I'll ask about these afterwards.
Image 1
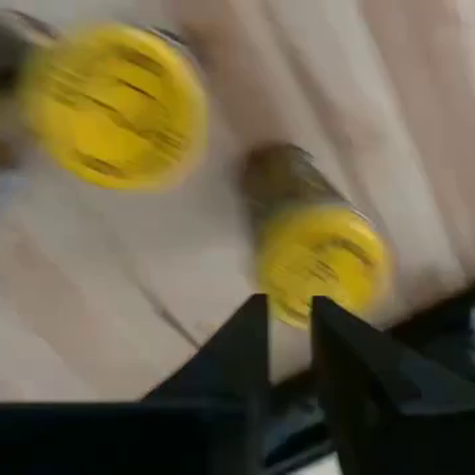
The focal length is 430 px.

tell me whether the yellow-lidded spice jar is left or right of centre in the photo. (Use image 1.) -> Right
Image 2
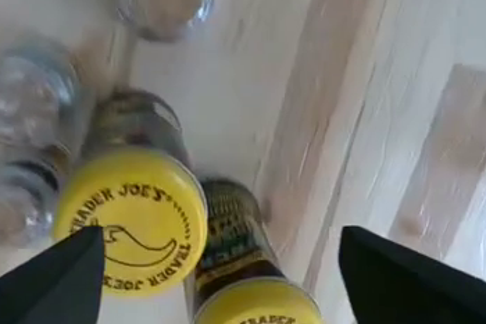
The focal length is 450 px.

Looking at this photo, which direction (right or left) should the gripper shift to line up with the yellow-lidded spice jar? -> Left
